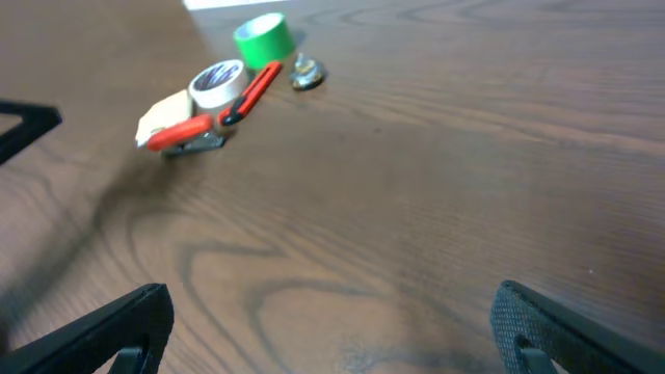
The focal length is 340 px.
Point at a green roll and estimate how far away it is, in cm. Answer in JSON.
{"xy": [264, 39], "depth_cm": 52.0}
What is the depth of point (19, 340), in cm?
30.7
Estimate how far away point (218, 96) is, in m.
0.494
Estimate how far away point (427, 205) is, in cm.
27.1
